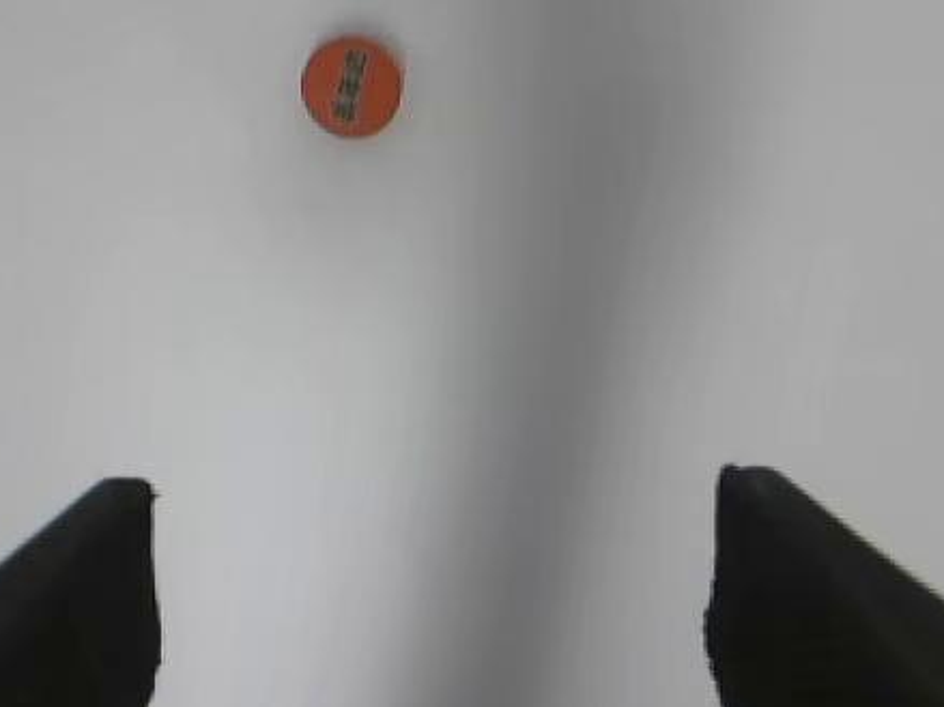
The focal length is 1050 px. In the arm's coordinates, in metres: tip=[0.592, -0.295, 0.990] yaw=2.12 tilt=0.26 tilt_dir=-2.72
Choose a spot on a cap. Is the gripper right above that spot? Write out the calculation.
Cap: pixel (351, 87)
Going straight down, the gripper lands at: (407, 303)
Error right in the picture: about -0.015 m
Error up in the picture: about 0.063 m
Picture right, in the arm's axes = (cos(yaw), sin(yaw)) = (cos(2.12), sin(2.12)) = (-0.522, 0.853)
Picture up, in the arm's axes = (-sin(yaw), cos(yaw)) = (-0.853, -0.522)
Move = error right * picture right + error up * picture up = -0.015 * (-0.522, 0.853) + 0.063 * (-0.853, -0.522) = (-0.046, -0.046) m
New position = tip + move = (0.592, -0.295) + (-0.046, -0.046) = (0.546, -0.341) m
Length of the move = sqrt((-0.046)^2 + (-0.046)^2) = 0.065 m
Lined up (within 0.02 m)? 0.065 >= 0.02, so no
